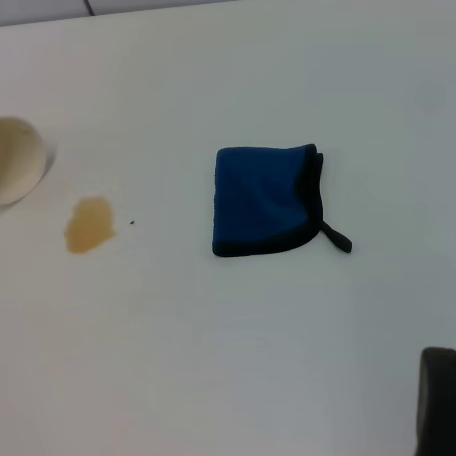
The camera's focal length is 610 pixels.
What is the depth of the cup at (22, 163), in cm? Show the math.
True size ~ 8.0 cm
Edge pixels: (22, 197), (23, 120)
Size in the image = sqrt((23 - 22)**2 + (197 - 120)**2) = 77 px
Distance from the camera = focal length * true size / size in the image = 610 * 8.0 / 77 = 63.4 cm
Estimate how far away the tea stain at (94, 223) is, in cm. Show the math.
True size ~ 4.6 cm
Edge pixels: (66, 228), (112, 221)
Size in the image = sqrt((112 - 66)**2 + (228 - 221)**2) = 47 px
Distance from the camera = focal length * true size / size in the image = 610 * 4.6 / 47 = 59.7 cm
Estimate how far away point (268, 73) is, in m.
0.71
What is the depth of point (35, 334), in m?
0.54
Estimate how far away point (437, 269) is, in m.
0.55
